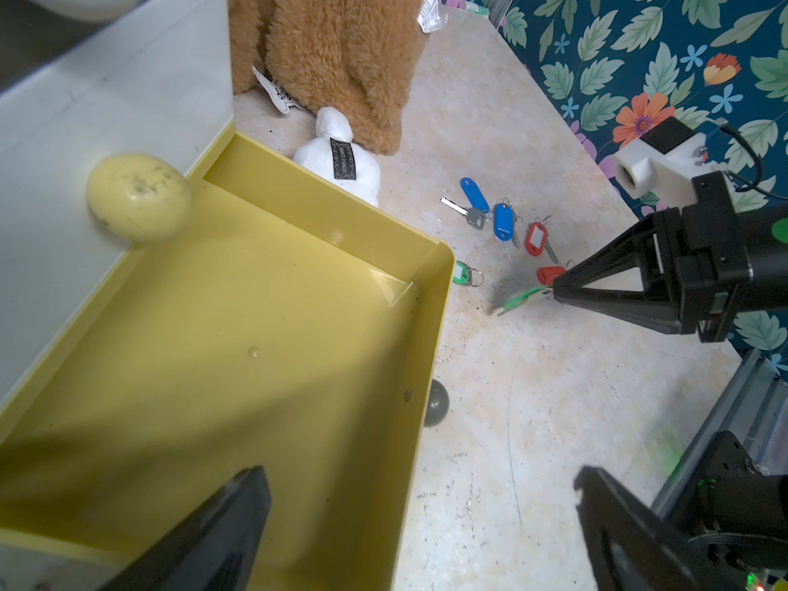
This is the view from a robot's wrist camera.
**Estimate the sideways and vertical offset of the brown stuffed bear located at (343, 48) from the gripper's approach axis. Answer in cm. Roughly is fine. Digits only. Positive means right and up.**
-7, 14

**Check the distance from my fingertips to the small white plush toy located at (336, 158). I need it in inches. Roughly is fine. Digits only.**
9

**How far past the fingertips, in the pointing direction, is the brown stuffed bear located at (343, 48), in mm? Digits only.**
256

